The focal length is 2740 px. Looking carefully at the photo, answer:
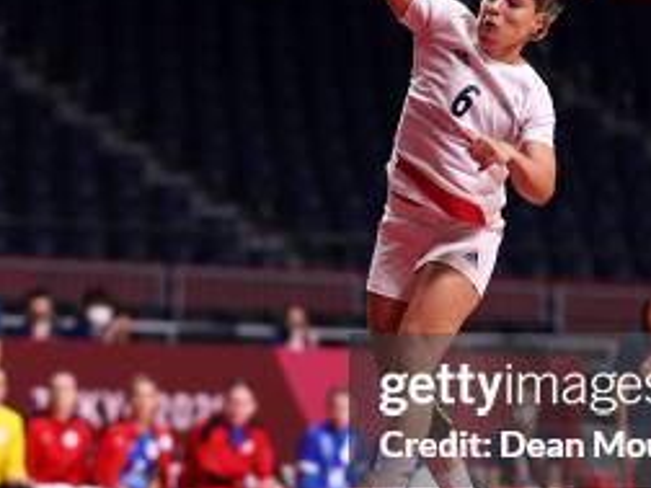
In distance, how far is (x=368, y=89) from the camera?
102 ft

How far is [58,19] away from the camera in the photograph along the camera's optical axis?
3080cm

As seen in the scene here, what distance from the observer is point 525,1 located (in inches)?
333

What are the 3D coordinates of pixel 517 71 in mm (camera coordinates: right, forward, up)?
(592, 8470, 533)

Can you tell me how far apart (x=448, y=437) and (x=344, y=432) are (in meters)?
10.8

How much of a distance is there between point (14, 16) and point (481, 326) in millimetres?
8598

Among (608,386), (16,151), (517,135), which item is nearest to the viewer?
(517,135)

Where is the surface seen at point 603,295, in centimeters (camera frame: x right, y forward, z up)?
(255, 2529, -47)

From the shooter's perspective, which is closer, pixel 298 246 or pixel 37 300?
pixel 37 300

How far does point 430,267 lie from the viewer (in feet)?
27.9

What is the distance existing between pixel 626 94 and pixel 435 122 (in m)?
24.7

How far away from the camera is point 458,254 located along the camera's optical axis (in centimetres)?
849

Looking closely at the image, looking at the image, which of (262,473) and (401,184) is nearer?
(401,184)

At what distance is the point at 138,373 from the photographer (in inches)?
823

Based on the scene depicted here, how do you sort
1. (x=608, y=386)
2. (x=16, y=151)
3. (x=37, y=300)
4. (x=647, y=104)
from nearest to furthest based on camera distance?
(x=608, y=386) → (x=37, y=300) → (x=16, y=151) → (x=647, y=104)

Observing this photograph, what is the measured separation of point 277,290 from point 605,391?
24.2 ft

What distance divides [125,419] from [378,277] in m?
10.9

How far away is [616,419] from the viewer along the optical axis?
18512mm

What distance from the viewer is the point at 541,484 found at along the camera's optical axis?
19700 millimetres

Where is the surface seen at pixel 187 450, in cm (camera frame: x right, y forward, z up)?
(-97, 1917, -145)

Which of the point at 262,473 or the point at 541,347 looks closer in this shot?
the point at 262,473

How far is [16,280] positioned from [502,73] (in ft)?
49.9

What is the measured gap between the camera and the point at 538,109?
27.5 feet
